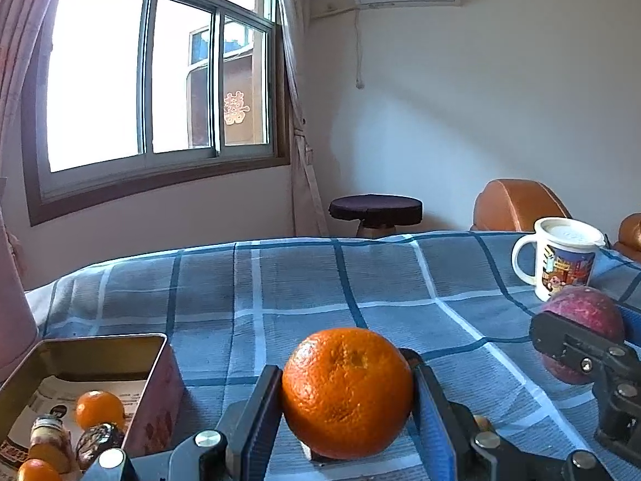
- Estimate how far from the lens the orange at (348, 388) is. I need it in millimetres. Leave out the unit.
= 99
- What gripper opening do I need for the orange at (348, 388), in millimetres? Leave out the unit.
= 43
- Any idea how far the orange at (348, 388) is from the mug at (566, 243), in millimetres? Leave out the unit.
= 364
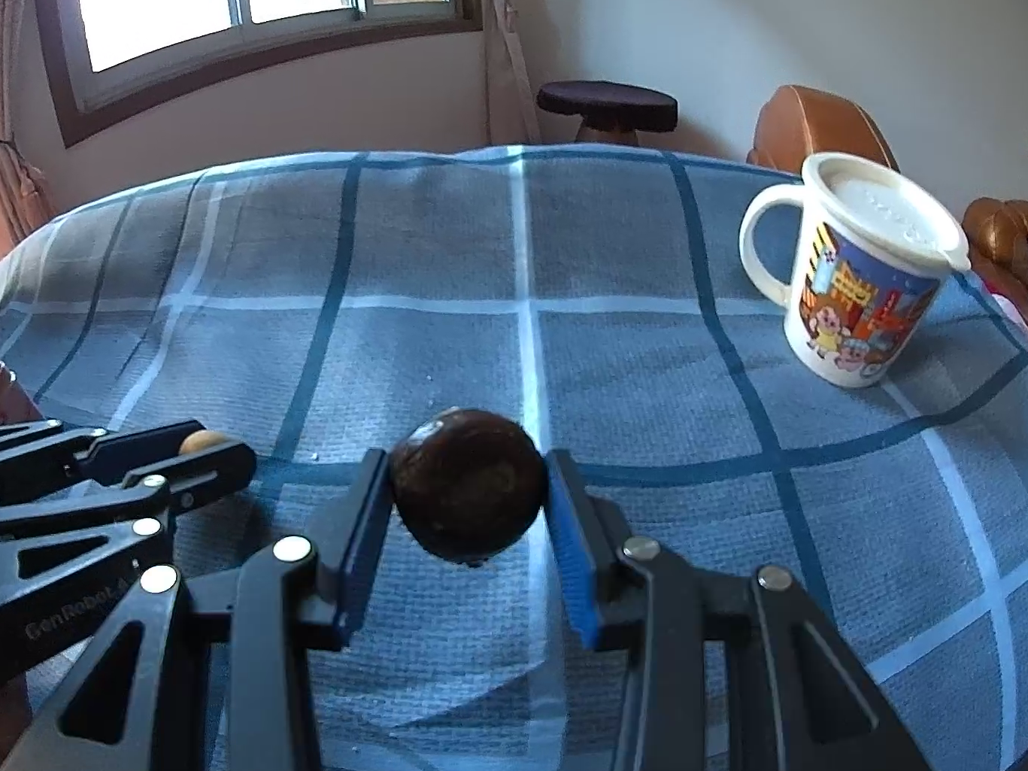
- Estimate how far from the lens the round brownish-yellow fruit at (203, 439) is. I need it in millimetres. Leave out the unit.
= 155
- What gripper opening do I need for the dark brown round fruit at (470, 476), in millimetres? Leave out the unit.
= 38
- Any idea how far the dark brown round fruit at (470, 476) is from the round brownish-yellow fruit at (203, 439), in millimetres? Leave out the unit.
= 113
